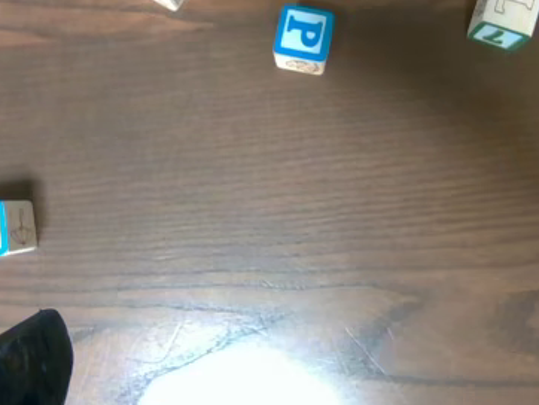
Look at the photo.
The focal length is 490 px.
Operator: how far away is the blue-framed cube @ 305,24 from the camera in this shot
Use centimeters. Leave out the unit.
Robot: 27.4
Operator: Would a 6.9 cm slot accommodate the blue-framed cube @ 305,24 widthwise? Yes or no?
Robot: Yes
